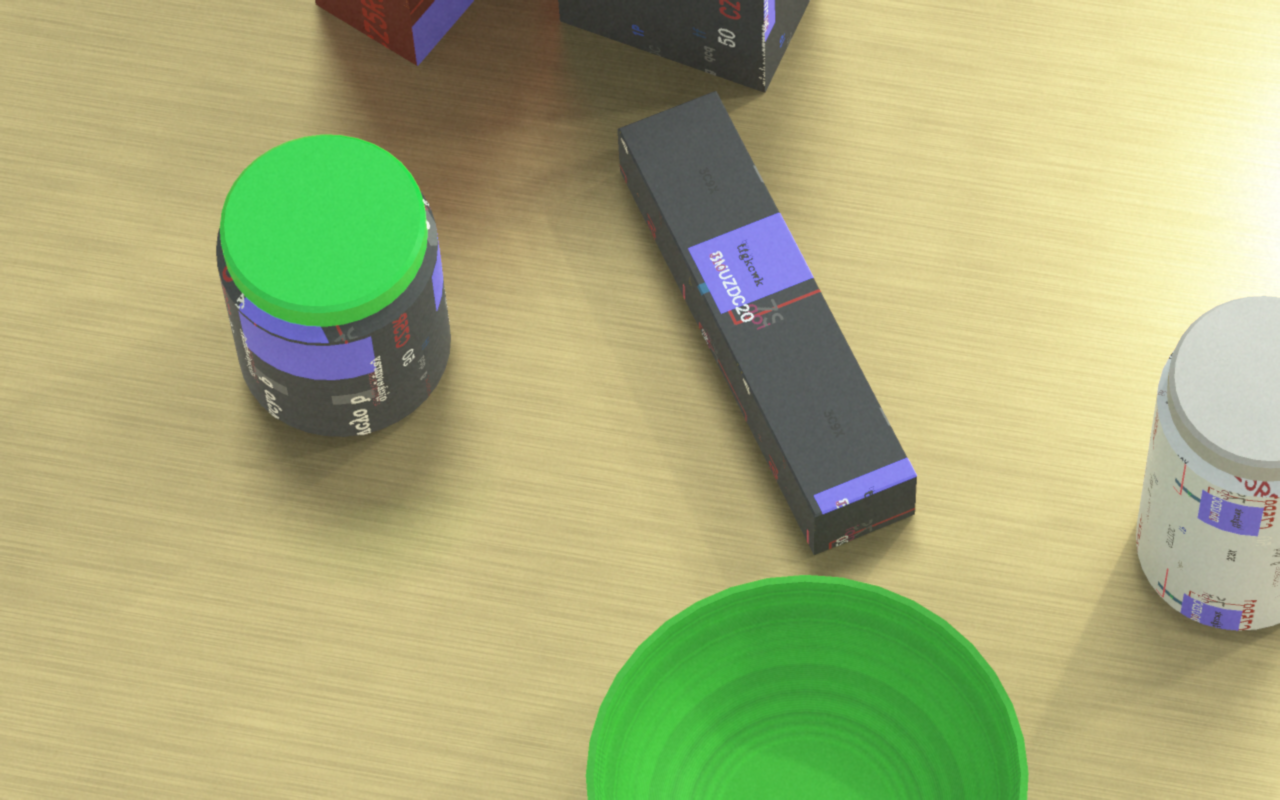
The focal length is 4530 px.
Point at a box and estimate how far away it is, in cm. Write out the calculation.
Position in the image: (767, 323)
Edge pixels: (661, 112), (873, 530)
Apparent size = sqrt((873 - 661)^2 + (530 - 112)^2) = 469 px
Actual size ≈ 20.3 cm
Distance from the camera = focal length * actual size / apparent size = 4530 * 20.3 / 469 = 196.1 cm
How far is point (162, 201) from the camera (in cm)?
193.1
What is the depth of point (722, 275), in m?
1.865
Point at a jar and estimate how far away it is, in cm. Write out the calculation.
Position in the image: (333, 285)
Edge pixels: (311, 136), (352, 435)
Apparent size = sqrt((352 - 311)^2 + (435 - 136)^2) = 302 px
Actual size ≈ 12.9 cm
Distance from the camera = focal length * actual size / apparent size = 4530 * 12.9 / 302 = 193.5 cm
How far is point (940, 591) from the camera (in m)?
1.835
